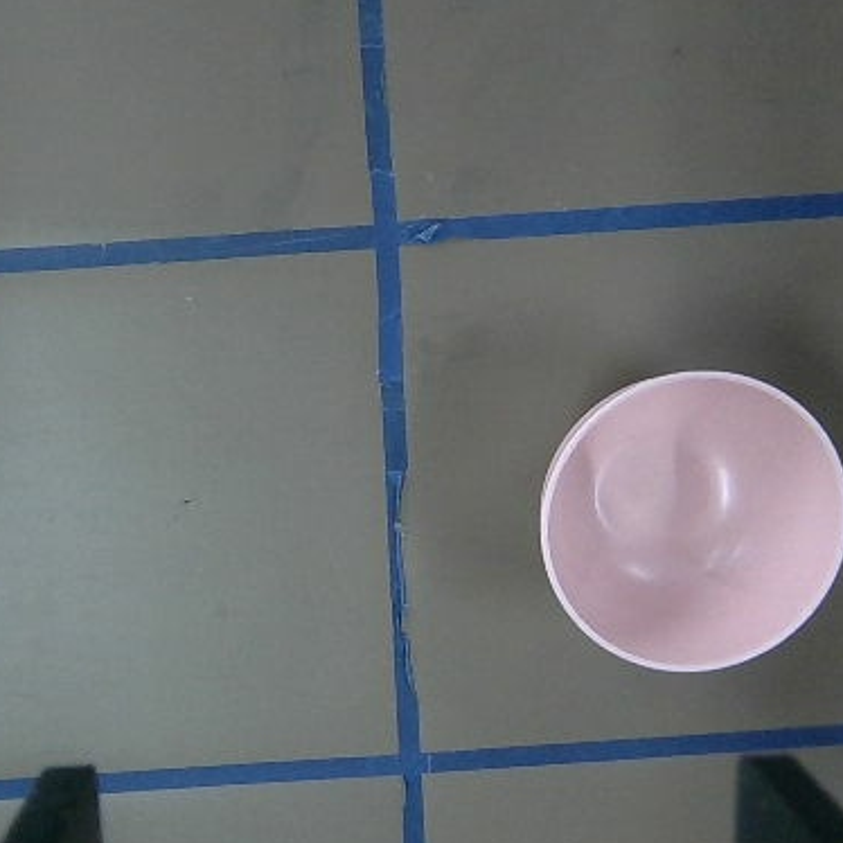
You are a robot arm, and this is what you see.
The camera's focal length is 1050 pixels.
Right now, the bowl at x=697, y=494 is 0.326 m from the gripper tips.
